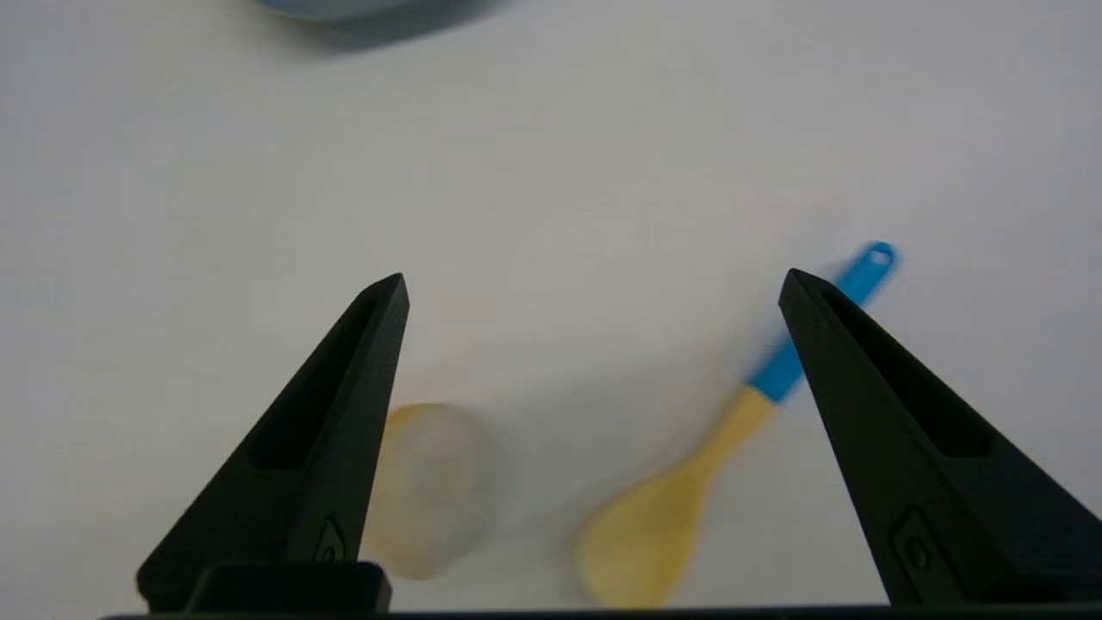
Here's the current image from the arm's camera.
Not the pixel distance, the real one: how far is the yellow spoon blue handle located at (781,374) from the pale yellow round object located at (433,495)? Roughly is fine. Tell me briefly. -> They're about 6 in apart.
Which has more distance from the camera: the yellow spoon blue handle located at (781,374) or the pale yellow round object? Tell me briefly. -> The yellow spoon blue handle is the farther one.
